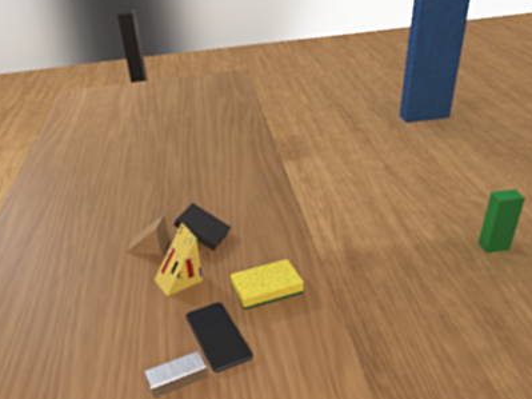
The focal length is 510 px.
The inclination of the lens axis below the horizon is 31°.
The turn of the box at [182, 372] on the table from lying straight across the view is 27°.
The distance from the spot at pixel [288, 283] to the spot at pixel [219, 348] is 0.174 m.
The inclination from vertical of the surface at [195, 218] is 64°.
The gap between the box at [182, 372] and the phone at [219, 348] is 0.011 m.
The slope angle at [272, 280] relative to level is 0°.
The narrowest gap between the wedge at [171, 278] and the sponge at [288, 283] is 0.058 m.
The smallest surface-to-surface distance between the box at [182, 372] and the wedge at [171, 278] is 0.172 m.
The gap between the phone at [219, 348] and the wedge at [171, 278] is 0.067 m.
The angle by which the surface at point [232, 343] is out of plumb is 90°.
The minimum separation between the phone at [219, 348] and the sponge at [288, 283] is 0.029 m.
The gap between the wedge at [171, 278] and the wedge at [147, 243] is 0.065 m.
